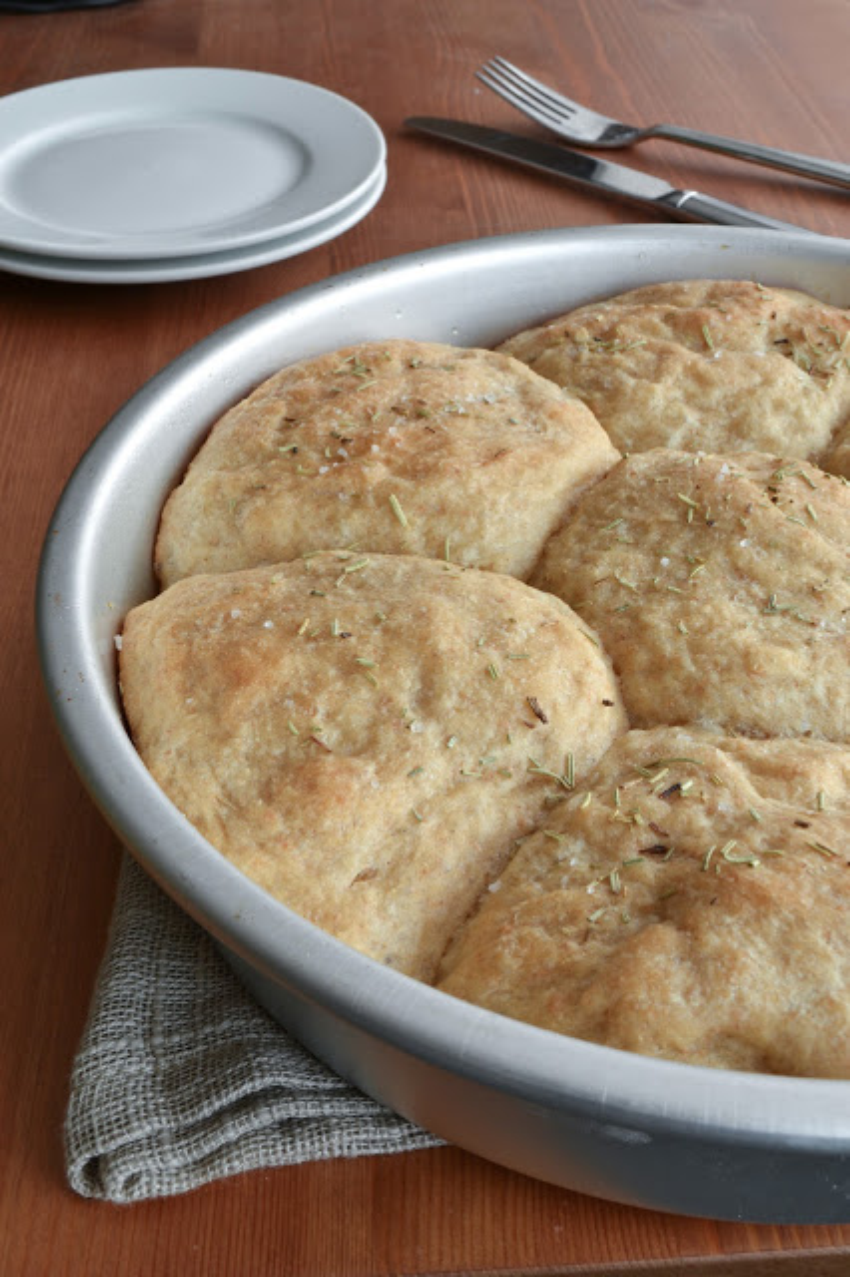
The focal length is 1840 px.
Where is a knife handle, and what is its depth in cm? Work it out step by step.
Location: (721, 212)
Edges: (657, 200), (815, 232)
Span in the image = √((815 - 657)² + (232 - 200)²) = 161 px
Actual span ≈ 5.0 cm
Depth = focal length · actual span / span in the image = 1840 · 5.0 / 161 = 57.1 cm
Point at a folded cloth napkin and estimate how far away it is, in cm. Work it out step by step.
Location: (198, 1070)
Edges: (98, 990), (406, 1150)
Span in the image = √((406 - 98)² + (1150 - 990)²) = 347 px
Actual span ≈ 7.1 cm
Depth = focal length · actual span / span in the image = 1840 · 7.1 / 347 = 37.6 cm
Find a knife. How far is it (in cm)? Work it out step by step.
Location: (593, 172)
Edges: (406, 120), (813, 232)
Span in the image = √((813 - 406)² + (232 - 120)²) = 422 px
Actual span ≈ 13.9 cm
Depth = focal length · actual span / span in the image = 1840 · 13.9 / 422 = 60.6 cm
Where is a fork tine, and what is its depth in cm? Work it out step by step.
Location: (531, 88)
Edges: (489, 62), (573, 114)
Span in the image = √((573 - 489)² + (114 - 62)²) = 99 px
Actual span ≈ 3.5 cm
Depth = focal length · actual span / span in the image = 1840 · 3.5 / 99 = 65.1 cm
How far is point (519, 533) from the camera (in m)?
0.440
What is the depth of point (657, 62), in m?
0.713
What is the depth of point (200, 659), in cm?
40.5
